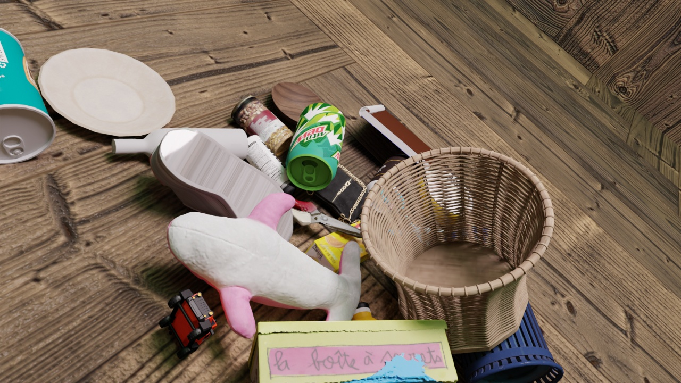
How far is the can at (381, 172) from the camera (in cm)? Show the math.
Edge pixels: (365, 191), (406, 154)
True size ≈ 10.2 cm
Size in the image = √((406 − 365)² + (191 − 154)²) = 55 px
Focal length ≈ 490 px
Distance from the camera = focal length × true size / size in the image = 490 × 10.2 / 55 = 90.9 cm
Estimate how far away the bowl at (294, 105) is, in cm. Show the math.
Edge pixels: (272, 87), (299, 119)
True size ≈ 8.1 cm
Size in the image = √((299 − 272)² + (119 − 87)²) = 42 px
Distance from the camera = focal length × true size / size in the image = 490 × 8.1 / 42 = 94.5 cm
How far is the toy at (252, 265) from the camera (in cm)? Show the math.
Edge pixels: (168, 247), (359, 247)
True size ≈ 24.7 cm
Size in the image = 359 − 168 = 191 px
Distance from the camera = focal length × true size / size in the image = 490 × 24.7 / 191 = 63.4 cm
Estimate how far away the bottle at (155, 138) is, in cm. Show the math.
Edge pixels: (111, 140), (248, 143)
True size ≈ 20.6 cm
Size in the image = √((248 − 111)² + (143 − 140)²) = 137 px
Distance from the camera = focal length × true size / size in the image = 490 × 20.6 / 137 = 73.7 cm
